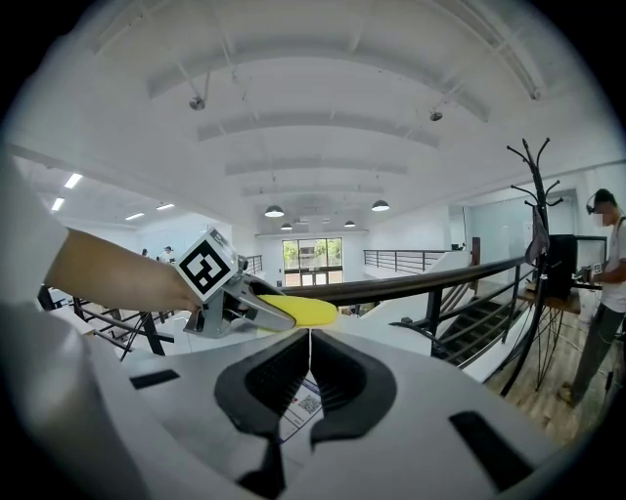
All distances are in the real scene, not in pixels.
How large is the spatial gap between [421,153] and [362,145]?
68.27 inches

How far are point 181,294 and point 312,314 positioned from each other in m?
0.244

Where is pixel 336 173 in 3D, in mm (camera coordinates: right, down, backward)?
(742, -2507, -4226)

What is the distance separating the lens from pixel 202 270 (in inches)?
7.43

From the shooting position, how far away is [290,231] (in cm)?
695.5

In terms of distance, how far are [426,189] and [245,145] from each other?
5060 millimetres

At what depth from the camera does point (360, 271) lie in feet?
24.280

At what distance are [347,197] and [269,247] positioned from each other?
426.0 cm

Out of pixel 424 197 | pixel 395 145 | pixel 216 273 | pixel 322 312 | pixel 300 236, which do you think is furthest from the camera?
pixel 300 236

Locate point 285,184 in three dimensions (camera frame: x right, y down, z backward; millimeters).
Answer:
(-961, -2409, -4764)

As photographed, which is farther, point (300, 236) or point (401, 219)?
point (300, 236)

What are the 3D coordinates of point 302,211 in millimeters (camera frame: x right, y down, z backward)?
(-483, -1988, -6740)

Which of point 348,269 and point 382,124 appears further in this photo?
point 348,269

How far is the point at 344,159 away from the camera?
3.715 m

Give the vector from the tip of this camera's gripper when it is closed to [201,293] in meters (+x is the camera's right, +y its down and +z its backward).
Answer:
(-0.161, 0.006, -0.080)

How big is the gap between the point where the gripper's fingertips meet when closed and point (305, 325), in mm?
154

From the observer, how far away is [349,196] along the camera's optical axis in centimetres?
570.8

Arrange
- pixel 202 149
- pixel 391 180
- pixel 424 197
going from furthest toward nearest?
pixel 391 180
pixel 424 197
pixel 202 149

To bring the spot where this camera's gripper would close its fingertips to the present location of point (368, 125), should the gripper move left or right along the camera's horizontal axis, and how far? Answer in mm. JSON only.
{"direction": "right", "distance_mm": 1163}

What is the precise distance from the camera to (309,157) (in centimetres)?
360.3

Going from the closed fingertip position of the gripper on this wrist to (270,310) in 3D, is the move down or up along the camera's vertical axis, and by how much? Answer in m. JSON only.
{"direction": "down", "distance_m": 0.036}

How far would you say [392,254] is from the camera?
5.492 m

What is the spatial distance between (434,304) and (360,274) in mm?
7192

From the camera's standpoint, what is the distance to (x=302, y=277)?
7.237m

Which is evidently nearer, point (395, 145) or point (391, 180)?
point (395, 145)

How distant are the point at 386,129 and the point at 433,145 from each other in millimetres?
1465

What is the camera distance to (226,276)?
0.195 meters
